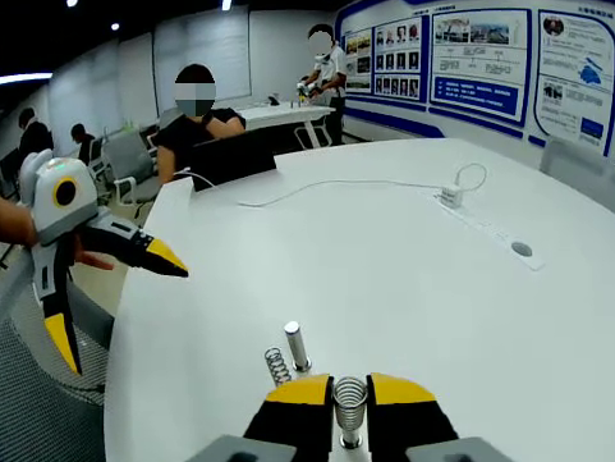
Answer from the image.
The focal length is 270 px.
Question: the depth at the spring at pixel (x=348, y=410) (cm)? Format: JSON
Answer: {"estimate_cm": 10.0}

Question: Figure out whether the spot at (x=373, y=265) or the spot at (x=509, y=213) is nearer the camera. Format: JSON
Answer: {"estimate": "spot at (x=373, y=265)"}

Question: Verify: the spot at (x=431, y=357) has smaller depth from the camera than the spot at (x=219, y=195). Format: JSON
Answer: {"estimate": true}

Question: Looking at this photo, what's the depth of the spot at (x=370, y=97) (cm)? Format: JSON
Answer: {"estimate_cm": 355.6}

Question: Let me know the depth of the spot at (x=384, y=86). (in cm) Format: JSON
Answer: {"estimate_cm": 316.3}

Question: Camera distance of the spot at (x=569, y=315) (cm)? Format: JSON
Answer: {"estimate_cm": 20.0}

